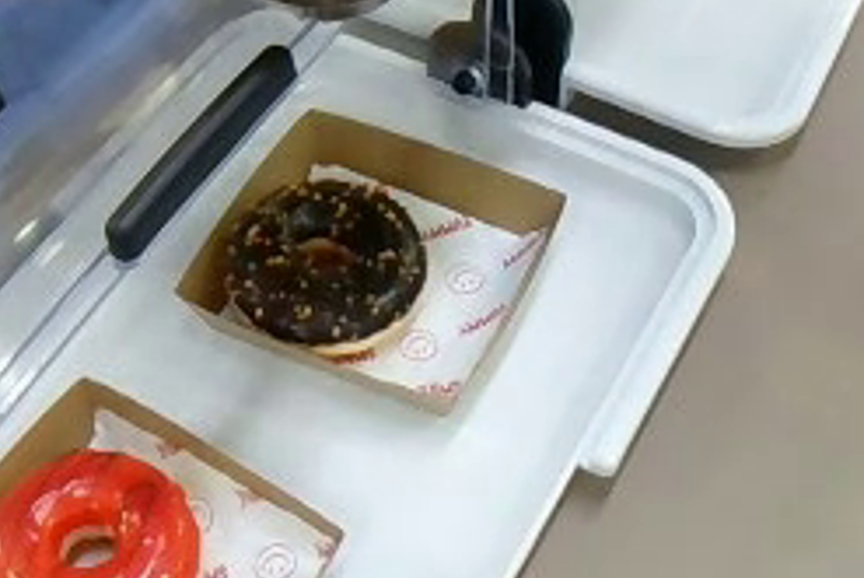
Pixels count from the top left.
A mislabeled point sits on the chocolate donut @ (316, 257) although it was supposed to mark the red donut @ (92, 558). Is the mistake an offset to the left or right?
right
If the red donut @ (92, 558) shifted slightly left in the frame, would the horizontal distance between the red donut @ (92, 558) and the chocolate donut @ (316, 257) shrink?
no
